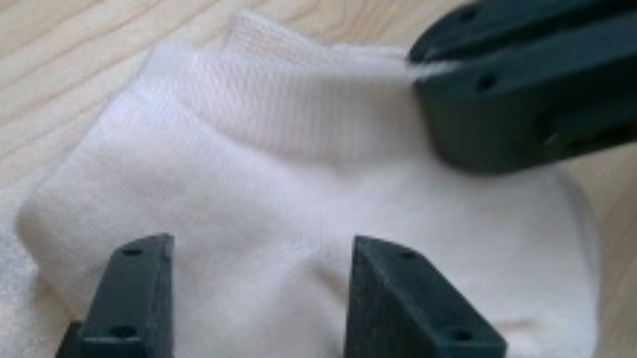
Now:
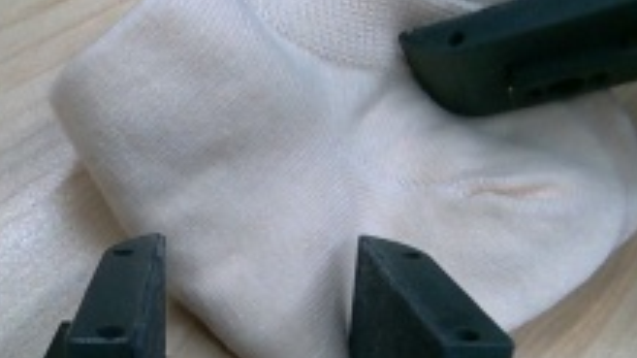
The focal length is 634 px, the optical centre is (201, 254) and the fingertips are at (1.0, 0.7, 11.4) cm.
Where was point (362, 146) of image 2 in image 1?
[324, 239]
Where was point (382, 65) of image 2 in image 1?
[349, 155]
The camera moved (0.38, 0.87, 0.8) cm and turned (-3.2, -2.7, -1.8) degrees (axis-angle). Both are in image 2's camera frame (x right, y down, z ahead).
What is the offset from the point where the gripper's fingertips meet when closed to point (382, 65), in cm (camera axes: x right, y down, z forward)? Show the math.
Match in image 1: (349, 155)
Lens distortion: small
Without the rotation = (349, 155) rotated by (3.2, 2.7, 1.8) degrees = (386, 122)
Disparity in y = 122 - 65 = 57 px
Pixels from centre = 122 - 254 = -132 px
Depth = (focal length * move down - pixels from centre * move ahead) / disparity = (634 * 0.87 - (-132) * 0.8) / 57 = (551.58 - (-105.6)) / 57 = 657.18 / 57 = 11.5 cm
Right of the camera = (x - centre x) * depth / focal length = (382 - 201) * 11.5 / 634 = 3.3 cm
Down from the camera = (y - centre y) * depth / focal length = (65 - 254) * 11.5 / 634 = -3.4 cm
Offset = (right, down, depth) - fingertips = (3.3, -3.4, 11.5) - (1.0, 0.7, 11.4) = (2.3, -4.1, 0.1) cm
Is that point where the fingertips would close? no
